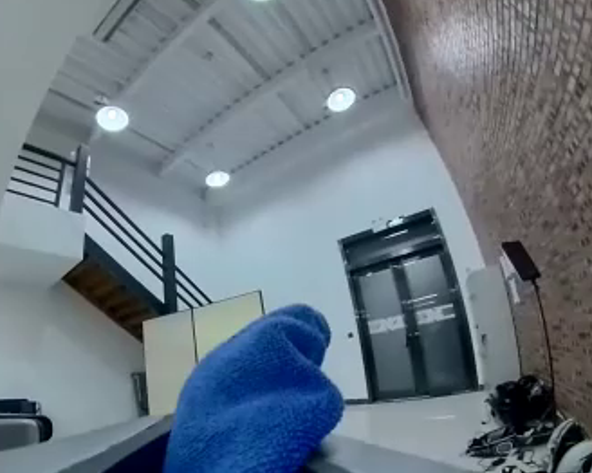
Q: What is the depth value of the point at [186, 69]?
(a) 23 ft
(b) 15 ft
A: (b) 15 ft
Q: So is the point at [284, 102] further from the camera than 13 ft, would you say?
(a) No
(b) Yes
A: (b) Yes
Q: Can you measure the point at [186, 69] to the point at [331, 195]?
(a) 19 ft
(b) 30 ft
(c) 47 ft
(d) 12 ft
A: (d) 12 ft
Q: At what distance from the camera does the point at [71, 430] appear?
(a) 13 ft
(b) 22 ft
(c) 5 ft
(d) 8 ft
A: (d) 8 ft
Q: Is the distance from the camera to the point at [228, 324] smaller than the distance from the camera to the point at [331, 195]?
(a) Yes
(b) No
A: (a) Yes
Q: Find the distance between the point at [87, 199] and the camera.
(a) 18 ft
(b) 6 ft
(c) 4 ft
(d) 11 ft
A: (d) 11 ft
